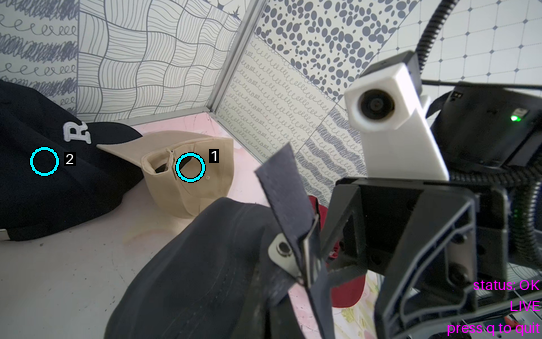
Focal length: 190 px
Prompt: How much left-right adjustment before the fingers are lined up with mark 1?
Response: left by 15.4 centimetres

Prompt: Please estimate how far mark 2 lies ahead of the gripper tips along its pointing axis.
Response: 13.2 centimetres

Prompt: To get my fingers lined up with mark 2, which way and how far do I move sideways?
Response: left by 25.3 centimetres

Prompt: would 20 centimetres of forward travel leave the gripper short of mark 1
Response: yes

